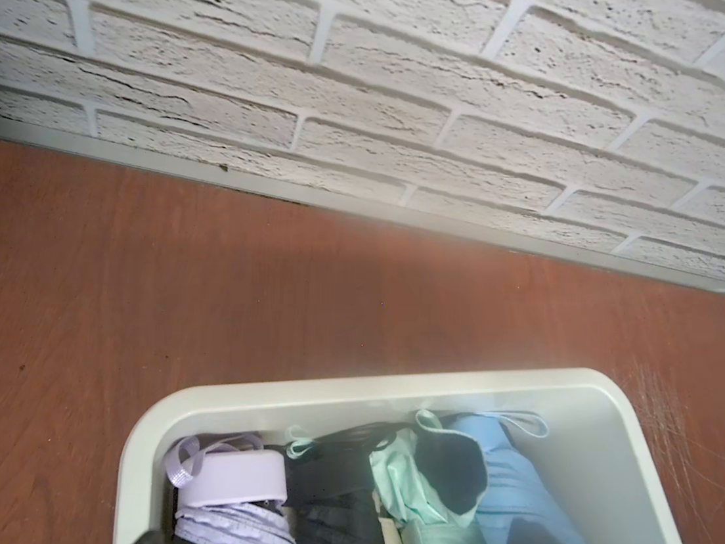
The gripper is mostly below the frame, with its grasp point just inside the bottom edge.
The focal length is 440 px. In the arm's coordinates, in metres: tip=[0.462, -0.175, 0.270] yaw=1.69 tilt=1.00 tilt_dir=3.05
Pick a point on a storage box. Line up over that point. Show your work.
Storage box: pixel (594, 462)
Where the gripper would land: (258, 541)
Offset right in the picture ≈ 0.217 m
Offset up in the picture ≈ 0.043 m
Picture right, in the arm's axes = (cos(yaw), sin(yaw)) = (cos(1.69), sin(1.69)) = (-0.119, 0.993)
Picture up, in the arm's axes = (-sin(yaw), cos(yaw)) = (-0.993, -0.119)
Move = offset right × picture right + offset up × picture up = 0.217 × (-0.119, 0.993) + 0.043 × (-0.993, -0.119) = (-0.069, 0.210) m
New position = tip + move = (0.462, -0.175) + (-0.069, 0.210) = (0.393, 0.035) m
Distance to move = √((-0.069)² + 0.210²) = 0.221 m
Already lined up (within 0.02 m)? 0.221 ≥ 0.02, so no
